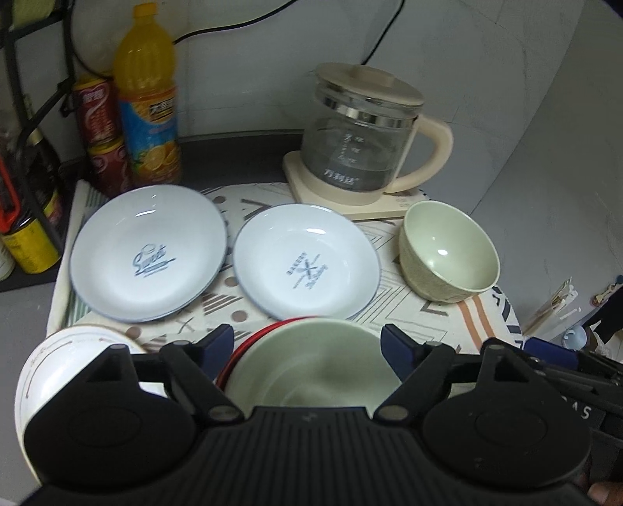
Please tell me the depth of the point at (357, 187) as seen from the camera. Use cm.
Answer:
39.6 centimeters
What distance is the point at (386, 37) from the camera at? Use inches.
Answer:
15.2 inches
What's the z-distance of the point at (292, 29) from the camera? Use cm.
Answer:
34.2 centimeters
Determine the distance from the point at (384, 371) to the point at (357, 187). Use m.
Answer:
0.258 meters
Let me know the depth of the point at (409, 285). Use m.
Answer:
0.381 meters
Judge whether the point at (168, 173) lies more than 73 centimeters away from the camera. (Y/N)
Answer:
N
